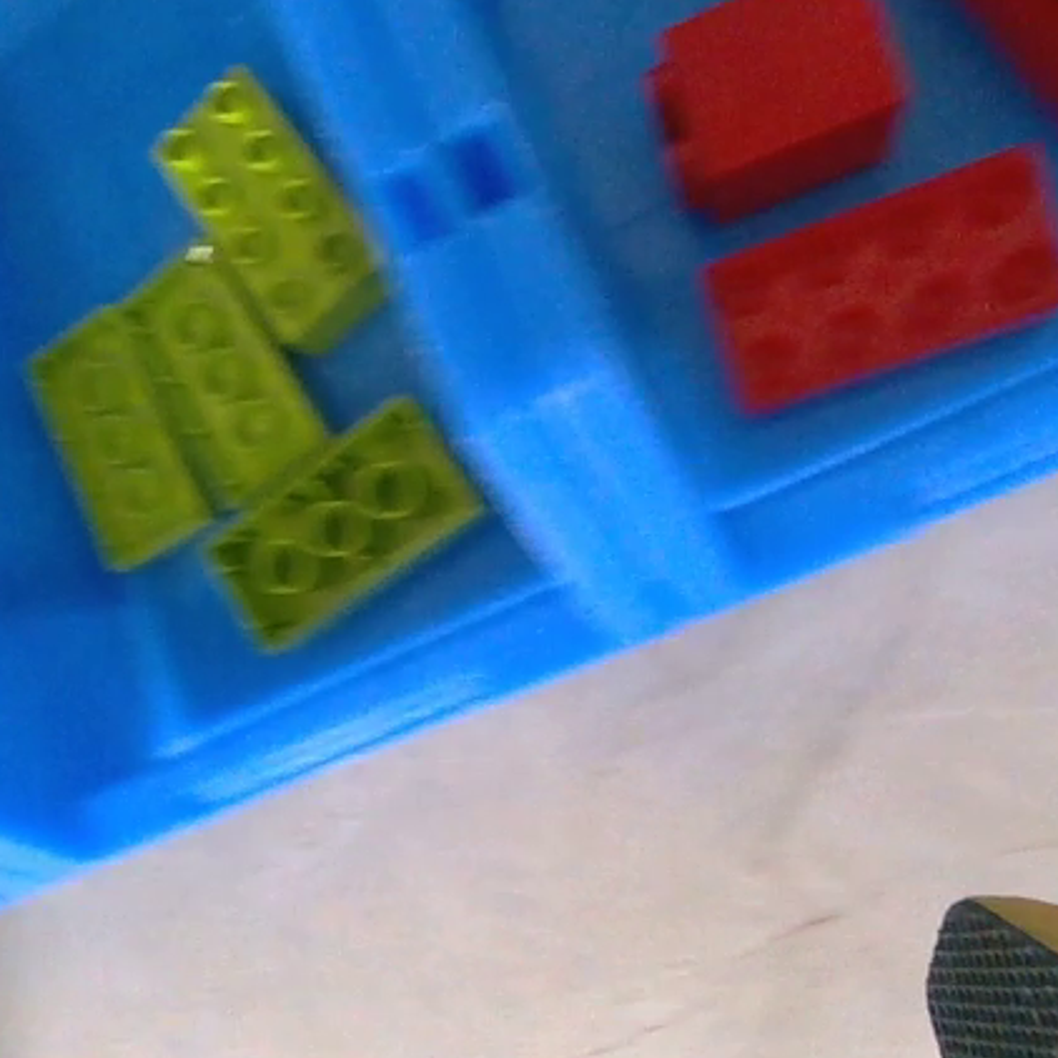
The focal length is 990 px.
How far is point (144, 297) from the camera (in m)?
0.258
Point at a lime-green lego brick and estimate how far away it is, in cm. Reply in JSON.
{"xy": [384, 495], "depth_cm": 23.3}
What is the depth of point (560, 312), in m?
0.126
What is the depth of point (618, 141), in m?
0.226
